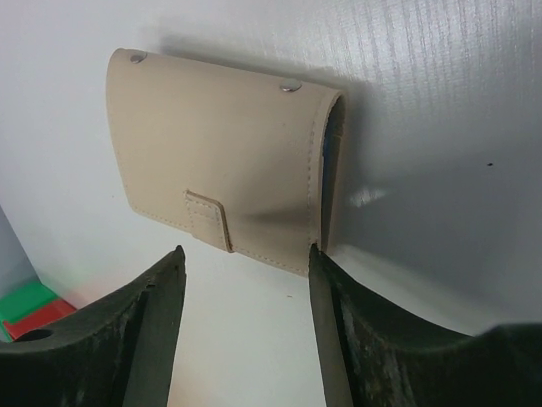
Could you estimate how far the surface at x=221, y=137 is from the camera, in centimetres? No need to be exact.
14 centimetres
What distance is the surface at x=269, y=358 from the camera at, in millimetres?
236 millimetres
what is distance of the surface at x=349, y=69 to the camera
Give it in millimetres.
123 millimetres
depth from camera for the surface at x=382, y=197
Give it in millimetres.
135 millimetres
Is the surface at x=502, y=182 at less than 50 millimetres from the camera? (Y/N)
N
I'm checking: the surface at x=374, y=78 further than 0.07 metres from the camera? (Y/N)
Y
